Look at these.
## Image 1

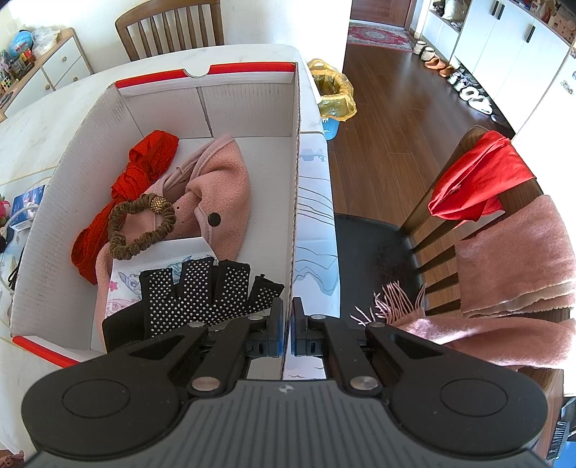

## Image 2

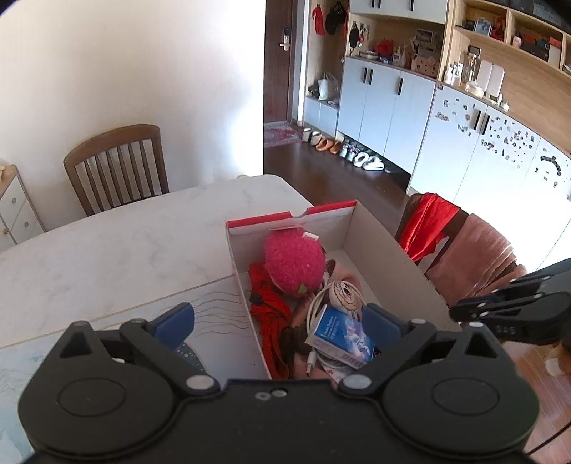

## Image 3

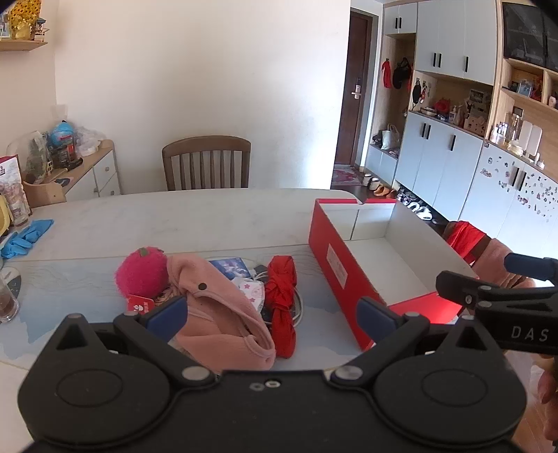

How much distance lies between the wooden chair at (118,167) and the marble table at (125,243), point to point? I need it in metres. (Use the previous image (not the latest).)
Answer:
Approx. 0.734 m
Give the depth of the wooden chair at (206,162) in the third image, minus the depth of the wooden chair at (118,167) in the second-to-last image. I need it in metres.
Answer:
0.292 m
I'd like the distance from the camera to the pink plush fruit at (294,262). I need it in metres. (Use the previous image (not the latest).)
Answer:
Approx. 0.322 m
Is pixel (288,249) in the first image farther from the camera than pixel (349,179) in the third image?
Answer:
No
